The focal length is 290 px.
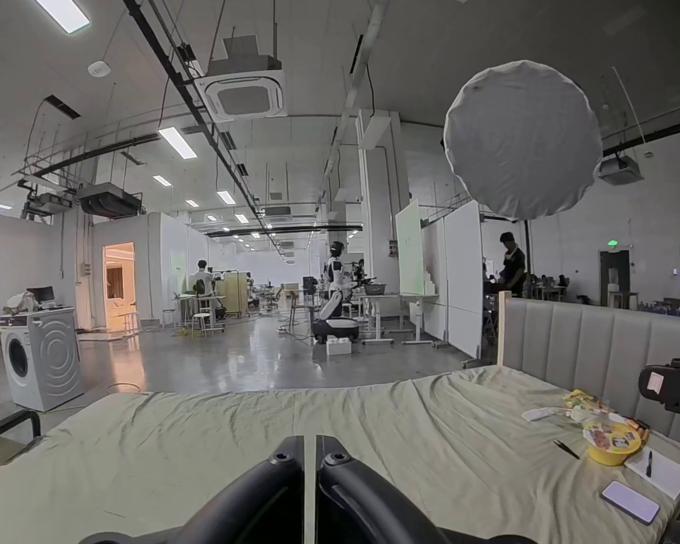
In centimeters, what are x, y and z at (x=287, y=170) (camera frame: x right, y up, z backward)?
(-152.2, 315.3, -844.0)

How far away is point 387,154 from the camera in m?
6.575

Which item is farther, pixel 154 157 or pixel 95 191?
pixel 154 157

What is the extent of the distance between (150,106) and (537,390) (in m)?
7.327

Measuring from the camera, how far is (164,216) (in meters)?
6.409

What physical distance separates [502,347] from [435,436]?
0.833 meters

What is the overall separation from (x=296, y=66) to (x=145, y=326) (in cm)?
675.0

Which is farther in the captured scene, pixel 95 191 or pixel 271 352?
pixel 95 191

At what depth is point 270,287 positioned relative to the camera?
7.226m

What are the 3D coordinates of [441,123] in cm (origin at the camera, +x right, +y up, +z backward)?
(269.1, 394.8, -675.8)

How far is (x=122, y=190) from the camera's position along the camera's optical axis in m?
5.443

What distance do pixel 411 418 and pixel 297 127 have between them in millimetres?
7477

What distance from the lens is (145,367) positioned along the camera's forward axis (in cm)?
305.0

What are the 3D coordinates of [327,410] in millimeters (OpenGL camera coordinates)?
(-38, -485, -932)

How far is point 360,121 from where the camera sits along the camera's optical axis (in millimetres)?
6450

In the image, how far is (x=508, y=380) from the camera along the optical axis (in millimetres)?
1083

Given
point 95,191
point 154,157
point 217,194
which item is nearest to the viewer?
point 95,191

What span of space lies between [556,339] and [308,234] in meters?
7.062

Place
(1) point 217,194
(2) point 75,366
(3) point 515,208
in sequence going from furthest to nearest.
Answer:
1. (1) point 217,194
2. (2) point 75,366
3. (3) point 515,208

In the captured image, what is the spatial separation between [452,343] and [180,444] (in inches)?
139.35

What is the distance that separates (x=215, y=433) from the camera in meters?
0.728

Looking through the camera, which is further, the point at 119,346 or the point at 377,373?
the point at 119,346

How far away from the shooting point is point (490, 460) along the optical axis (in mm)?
564
